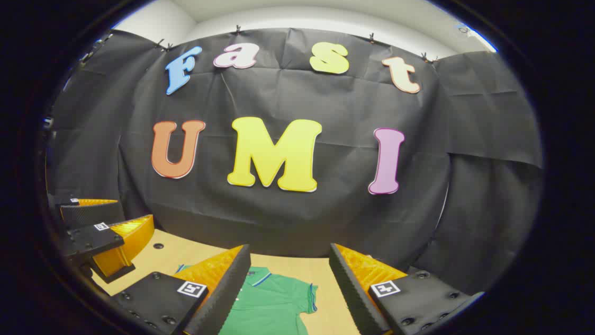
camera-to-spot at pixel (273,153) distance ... 656 mm
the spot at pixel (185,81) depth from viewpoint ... 635 mm
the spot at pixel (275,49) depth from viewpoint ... 664 mm
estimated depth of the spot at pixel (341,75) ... 674 mm
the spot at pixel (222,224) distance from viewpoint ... 644 mm
